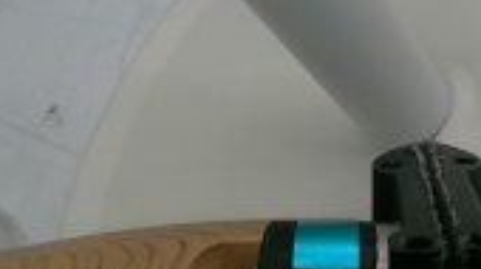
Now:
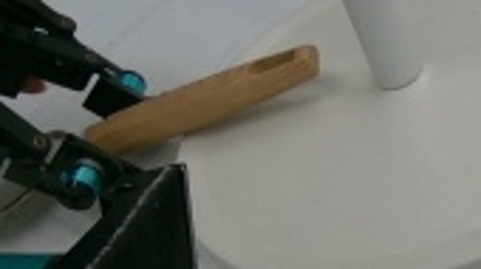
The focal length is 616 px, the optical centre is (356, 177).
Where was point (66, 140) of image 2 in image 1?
moved
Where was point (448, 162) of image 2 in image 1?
out of view
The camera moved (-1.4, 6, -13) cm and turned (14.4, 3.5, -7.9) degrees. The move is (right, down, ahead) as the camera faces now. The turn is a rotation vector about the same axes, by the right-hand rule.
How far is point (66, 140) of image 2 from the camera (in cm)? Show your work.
Match in image 1: it moved, so can't triangulate
Depth by eye ≈ 25.1 cm
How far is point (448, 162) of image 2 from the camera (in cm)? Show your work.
Match in image 1: out of view, so can't triangulate
Depth by eye ≈ 20.5 cm
